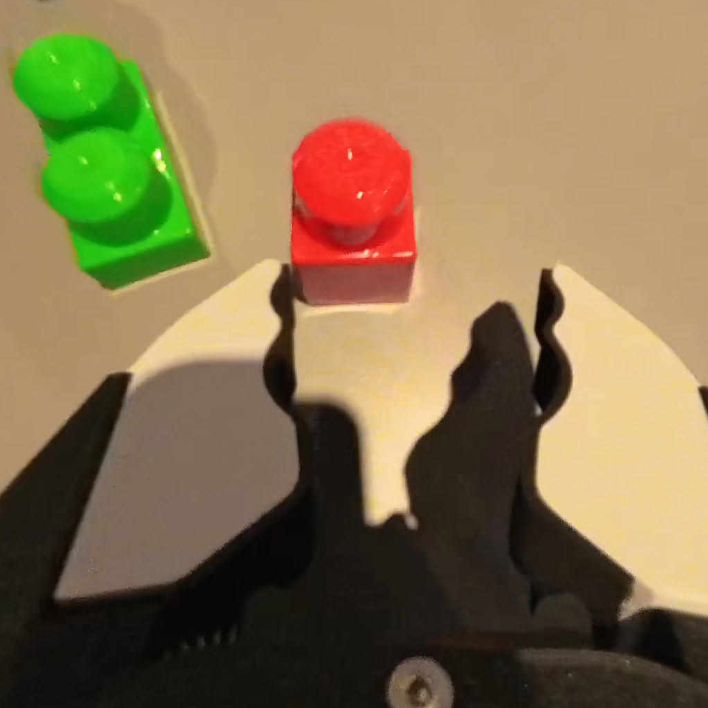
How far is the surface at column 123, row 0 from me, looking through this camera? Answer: Around 20.0 cm.
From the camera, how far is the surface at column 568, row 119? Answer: Around 18.5 cm.
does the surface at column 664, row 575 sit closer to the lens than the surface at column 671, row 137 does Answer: Yes.
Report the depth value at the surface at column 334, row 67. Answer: Around 19.2 cm.
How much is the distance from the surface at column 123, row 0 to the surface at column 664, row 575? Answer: Around 23.7 cm.
